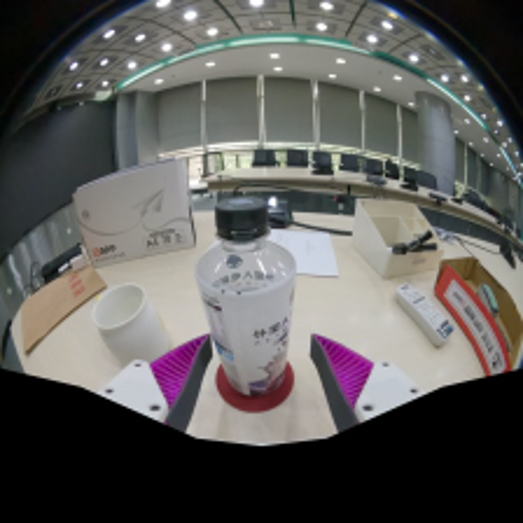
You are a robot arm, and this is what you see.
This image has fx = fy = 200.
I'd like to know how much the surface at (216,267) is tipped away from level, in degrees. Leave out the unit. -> 31
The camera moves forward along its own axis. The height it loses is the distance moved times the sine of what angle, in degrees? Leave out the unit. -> 31
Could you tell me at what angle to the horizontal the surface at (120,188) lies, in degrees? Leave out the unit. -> 89
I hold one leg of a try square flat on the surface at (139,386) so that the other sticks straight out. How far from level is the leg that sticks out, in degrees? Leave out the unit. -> 65
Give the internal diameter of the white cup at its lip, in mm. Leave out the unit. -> 78
